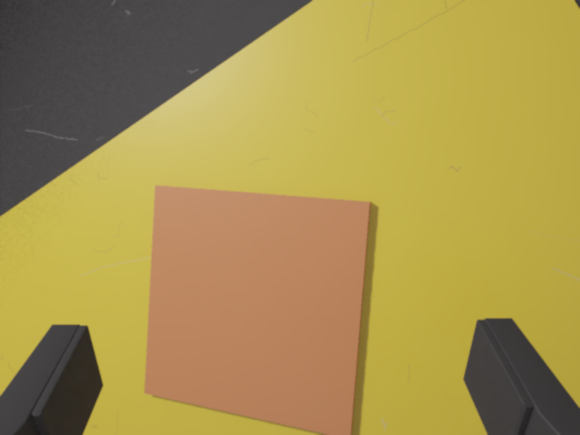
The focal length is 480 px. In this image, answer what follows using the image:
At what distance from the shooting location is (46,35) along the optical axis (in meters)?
0.253

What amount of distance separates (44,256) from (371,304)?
0.175m

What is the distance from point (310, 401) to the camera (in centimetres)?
21.3

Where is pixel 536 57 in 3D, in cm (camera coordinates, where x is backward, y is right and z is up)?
(-18.4, 9.5, 6.1)

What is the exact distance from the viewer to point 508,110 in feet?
0.614

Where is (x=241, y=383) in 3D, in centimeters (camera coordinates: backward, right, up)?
(-22.2, -2.3, -7.7)

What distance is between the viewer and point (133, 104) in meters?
0.239

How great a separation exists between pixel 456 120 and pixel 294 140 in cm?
6.9

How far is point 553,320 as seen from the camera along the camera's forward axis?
18.6cm

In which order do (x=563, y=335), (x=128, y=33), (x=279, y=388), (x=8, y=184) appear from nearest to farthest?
(x=563, y=335) < (x=279, y=388) < (x=128, y=33) < (x=8, y=184)

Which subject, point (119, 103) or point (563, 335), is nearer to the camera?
point (563, 335)

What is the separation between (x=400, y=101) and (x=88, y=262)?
0.175 metres

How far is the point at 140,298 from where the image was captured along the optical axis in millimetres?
241

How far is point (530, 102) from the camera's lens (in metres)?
0.185

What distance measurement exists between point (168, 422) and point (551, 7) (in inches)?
9.82

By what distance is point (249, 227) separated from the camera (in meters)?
0.218

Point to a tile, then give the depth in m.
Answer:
[257,304], 0.218 m

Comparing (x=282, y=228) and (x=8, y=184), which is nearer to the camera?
(x=282, y=228)
